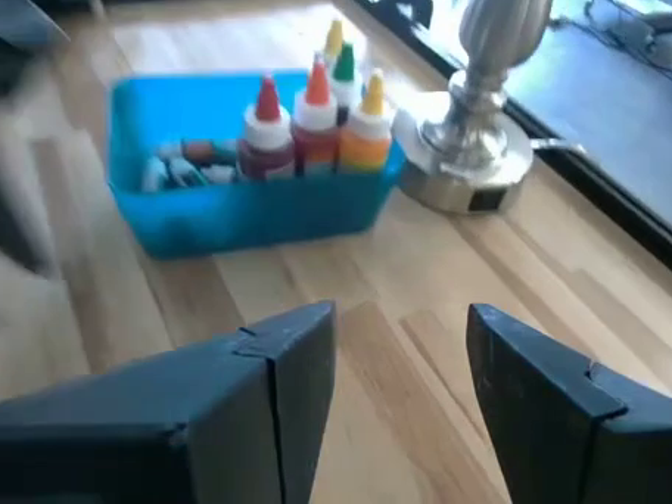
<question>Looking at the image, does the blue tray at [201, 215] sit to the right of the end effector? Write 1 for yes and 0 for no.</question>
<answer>0</answer>
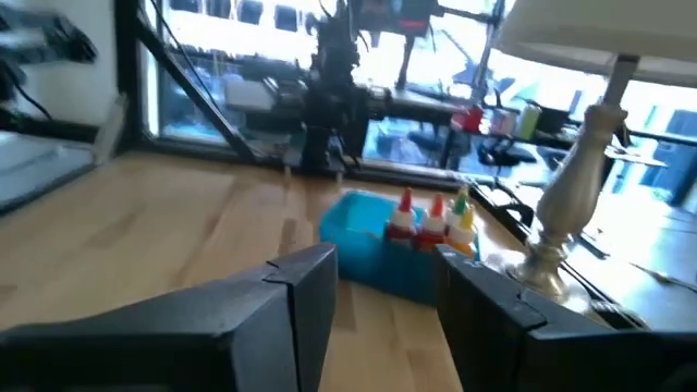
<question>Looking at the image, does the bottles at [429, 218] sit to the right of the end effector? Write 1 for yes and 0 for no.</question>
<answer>1</answer>
